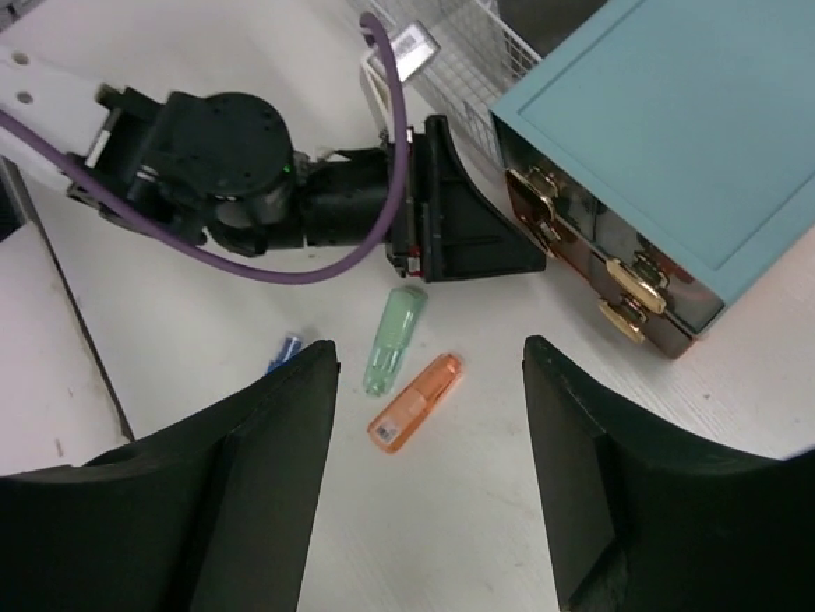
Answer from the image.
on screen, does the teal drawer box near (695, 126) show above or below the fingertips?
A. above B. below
A

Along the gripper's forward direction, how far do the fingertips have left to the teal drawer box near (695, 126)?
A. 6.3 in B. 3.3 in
A

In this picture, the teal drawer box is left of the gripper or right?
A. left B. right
B

